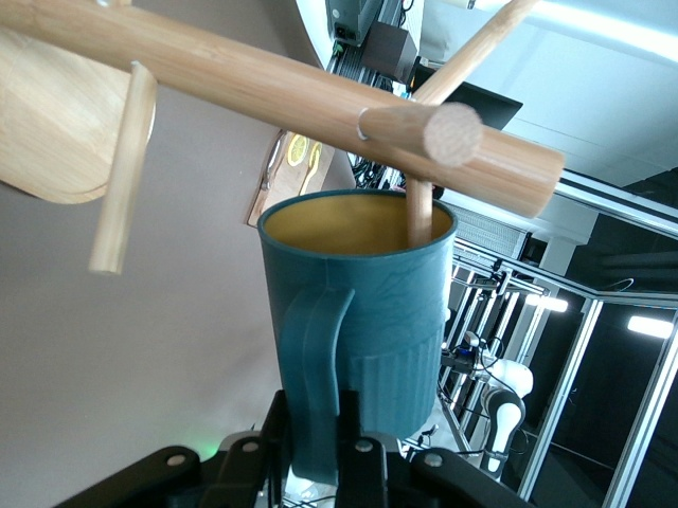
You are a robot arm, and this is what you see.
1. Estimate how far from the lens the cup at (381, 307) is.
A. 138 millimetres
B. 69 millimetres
A
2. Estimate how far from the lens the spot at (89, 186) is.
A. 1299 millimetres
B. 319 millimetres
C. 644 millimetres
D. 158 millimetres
B
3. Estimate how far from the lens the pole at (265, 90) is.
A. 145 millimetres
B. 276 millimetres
A
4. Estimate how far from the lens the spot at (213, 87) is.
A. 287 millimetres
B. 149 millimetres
B
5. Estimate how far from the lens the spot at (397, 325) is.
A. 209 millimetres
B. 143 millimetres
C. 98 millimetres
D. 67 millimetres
B
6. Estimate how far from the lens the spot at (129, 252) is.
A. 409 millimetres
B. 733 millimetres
A
